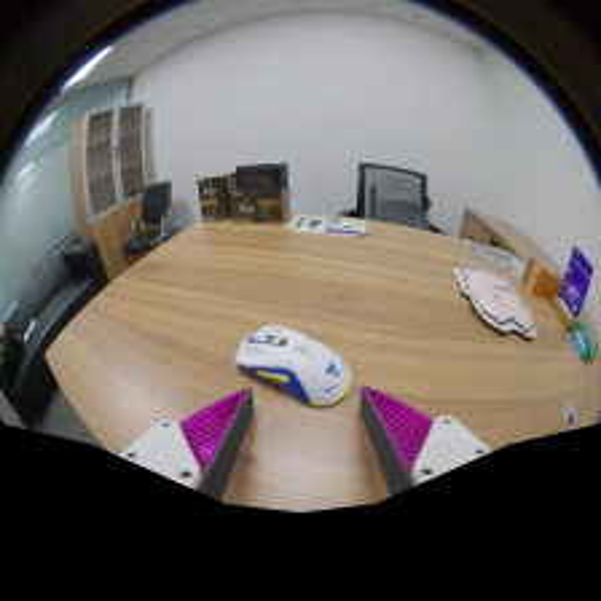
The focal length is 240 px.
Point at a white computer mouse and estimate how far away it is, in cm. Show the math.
Pixel: (293, 360)
Edge pixels: (281, 391), (310, 339)
Size in the image = sqrt((310 - 281)**2 + (391 - 339)**2) = 60 px
True size ~ 5.7 cm
Depth = focal length * true size / size in the image = 240 * 5.7 / 60 = 22.8 cm
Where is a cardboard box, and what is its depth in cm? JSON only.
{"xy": [269, 205], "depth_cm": 58.9}
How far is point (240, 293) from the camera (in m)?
0.353
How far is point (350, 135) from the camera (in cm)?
137.3
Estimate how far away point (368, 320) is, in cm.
30.2
